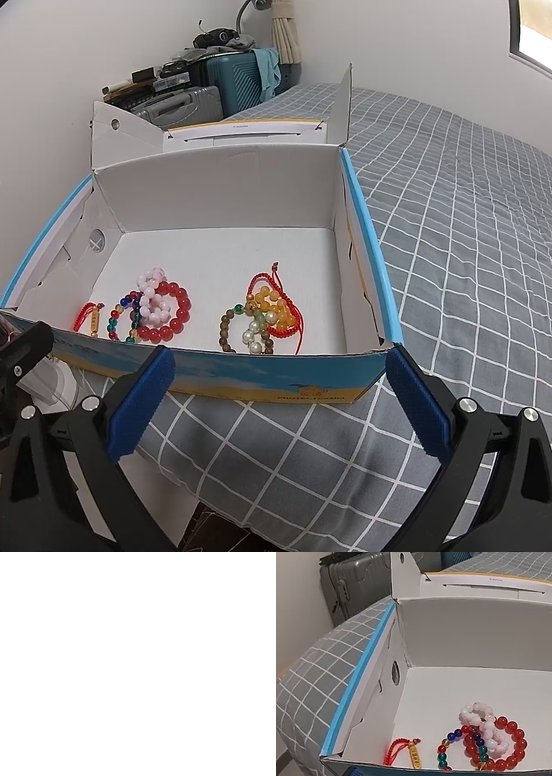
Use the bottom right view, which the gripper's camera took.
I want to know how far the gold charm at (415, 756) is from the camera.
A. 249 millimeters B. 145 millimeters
A. 249 millimeters
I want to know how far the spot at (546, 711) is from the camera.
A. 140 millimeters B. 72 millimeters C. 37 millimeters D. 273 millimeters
D. 273 millimeters
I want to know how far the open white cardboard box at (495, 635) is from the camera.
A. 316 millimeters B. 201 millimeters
A. 316 millimeters
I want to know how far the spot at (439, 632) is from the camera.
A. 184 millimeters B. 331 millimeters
B. 331 millimeters
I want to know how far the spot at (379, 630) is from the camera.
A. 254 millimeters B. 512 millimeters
A. 254 millimeters
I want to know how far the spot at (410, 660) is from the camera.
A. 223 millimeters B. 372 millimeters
B. 372 millimeters
